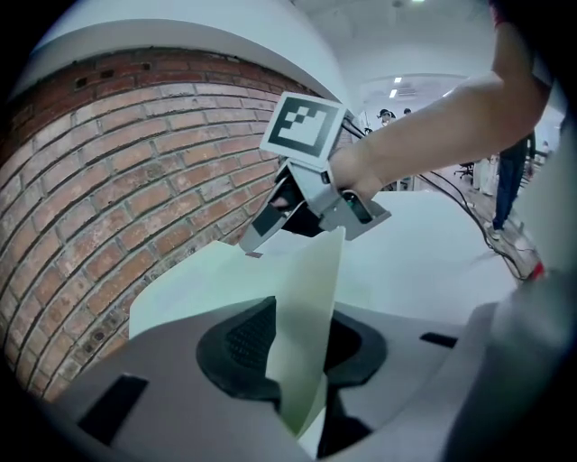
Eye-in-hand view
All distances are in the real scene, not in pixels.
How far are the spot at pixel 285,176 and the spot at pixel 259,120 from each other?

58.7 centimeters

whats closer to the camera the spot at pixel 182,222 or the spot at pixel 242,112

the spot at pixel 182,222

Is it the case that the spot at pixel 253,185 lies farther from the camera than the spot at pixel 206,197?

yes

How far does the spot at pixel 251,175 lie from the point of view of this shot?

50.2 centimeters

